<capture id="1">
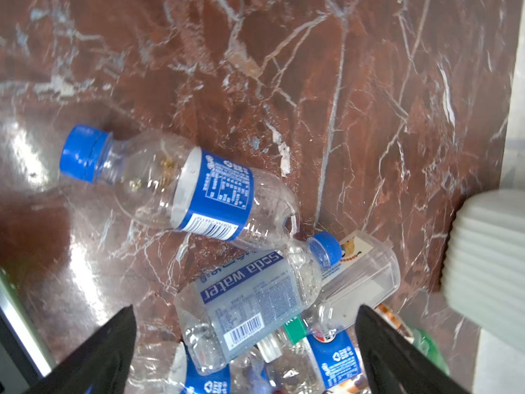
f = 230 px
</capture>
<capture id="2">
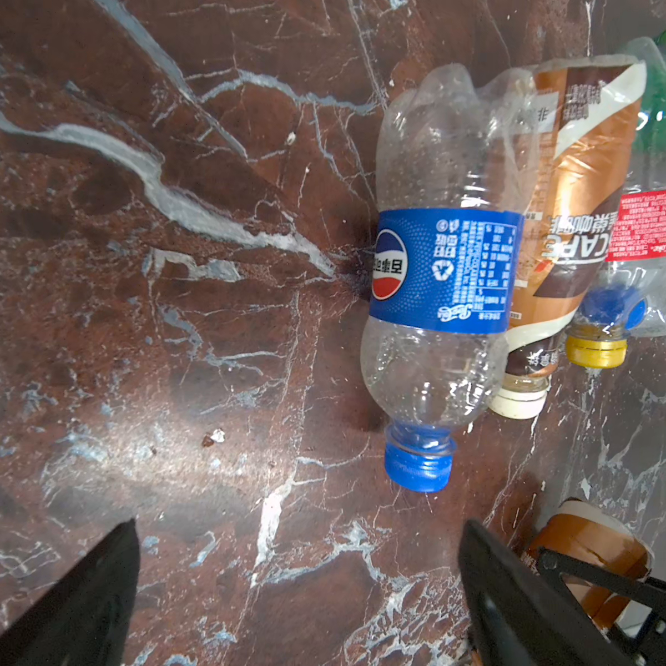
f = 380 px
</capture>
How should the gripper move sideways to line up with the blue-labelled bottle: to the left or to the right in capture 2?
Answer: right
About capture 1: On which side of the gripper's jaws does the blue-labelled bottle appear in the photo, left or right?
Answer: left
